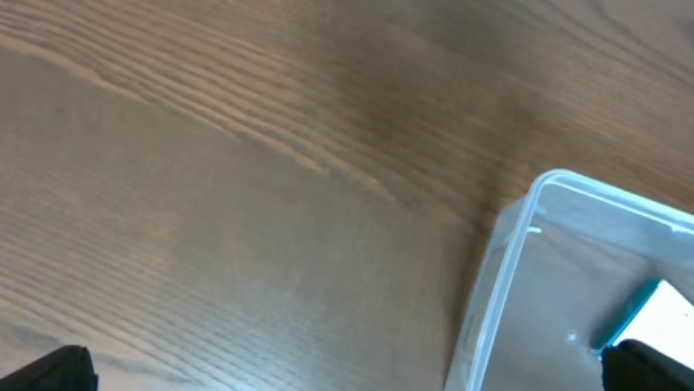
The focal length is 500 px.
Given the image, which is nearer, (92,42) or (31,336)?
(31,336)

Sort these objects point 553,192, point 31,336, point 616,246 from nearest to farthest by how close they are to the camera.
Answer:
point 553,192 < point 31,336 < point 616,246

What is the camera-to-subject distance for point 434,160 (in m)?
0.41

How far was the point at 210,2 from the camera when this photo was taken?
1.386ft

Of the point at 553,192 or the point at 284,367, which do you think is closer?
the point at 553,192

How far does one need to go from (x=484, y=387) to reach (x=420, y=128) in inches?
8.24

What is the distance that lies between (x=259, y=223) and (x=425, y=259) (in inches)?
5.23

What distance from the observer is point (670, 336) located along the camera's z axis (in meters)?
0.35

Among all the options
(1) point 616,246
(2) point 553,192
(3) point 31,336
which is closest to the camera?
(2) point 553,192

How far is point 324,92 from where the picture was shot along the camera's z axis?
0.41 m

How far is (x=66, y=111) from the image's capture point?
0.40 metres

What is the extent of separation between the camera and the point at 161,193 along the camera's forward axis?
1.287ft

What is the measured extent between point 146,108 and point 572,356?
1.280 feet

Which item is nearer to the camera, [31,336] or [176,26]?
[31,336]

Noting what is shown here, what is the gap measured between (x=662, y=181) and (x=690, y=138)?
4.9 centimetres

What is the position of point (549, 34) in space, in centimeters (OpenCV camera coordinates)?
(17.9, -14.3, 43.1)

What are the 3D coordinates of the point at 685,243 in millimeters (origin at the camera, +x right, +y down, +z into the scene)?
(242, 34, 344)

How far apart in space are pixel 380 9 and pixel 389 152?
12.8 cm

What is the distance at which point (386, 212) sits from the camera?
0.40 m

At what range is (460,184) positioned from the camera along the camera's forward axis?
1.325 feet

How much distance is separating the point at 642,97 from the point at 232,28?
1.183 ft

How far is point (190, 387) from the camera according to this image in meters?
0.37

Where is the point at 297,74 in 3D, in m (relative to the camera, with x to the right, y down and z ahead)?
(-0.040, -0.101, 0.414)
